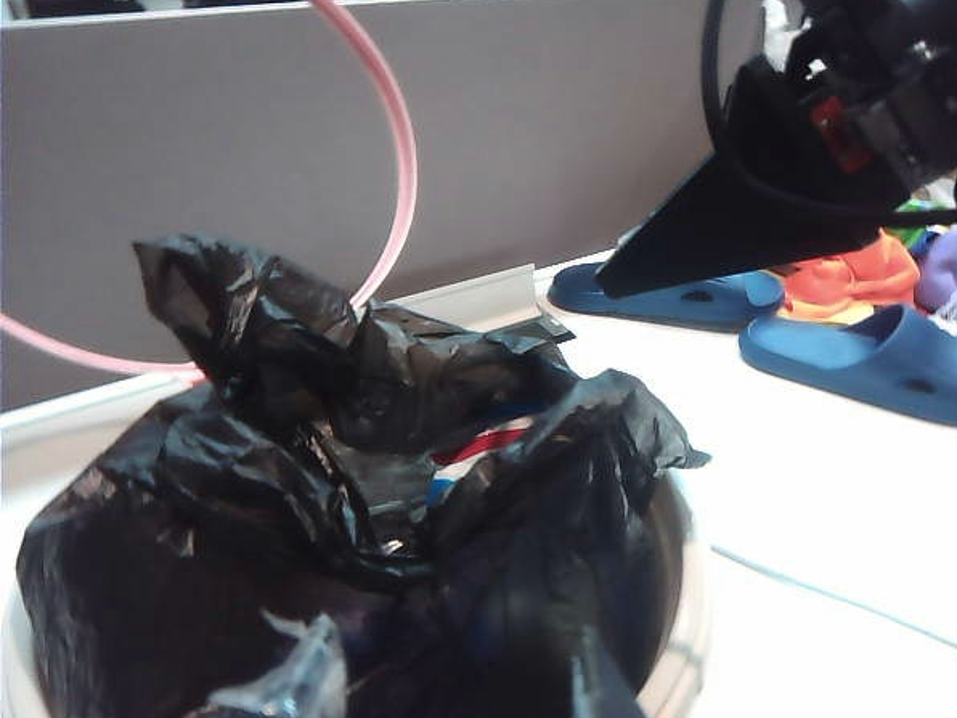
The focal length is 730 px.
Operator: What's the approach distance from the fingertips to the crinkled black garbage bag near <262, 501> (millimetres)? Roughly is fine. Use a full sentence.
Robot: The remaining forward travel before the fingers are even with the crinkled black garbage bag near <262, 501> is 83 mm.
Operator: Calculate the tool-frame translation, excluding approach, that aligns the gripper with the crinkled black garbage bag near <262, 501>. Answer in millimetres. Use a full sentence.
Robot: To center the crinkled black garbage bag near <262, 501> on the tool axis, the gripper moves 60 mm left and 42 mm down.
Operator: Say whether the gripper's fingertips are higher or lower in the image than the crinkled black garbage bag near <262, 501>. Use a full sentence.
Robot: The gripper's fingertips are lower in the image.
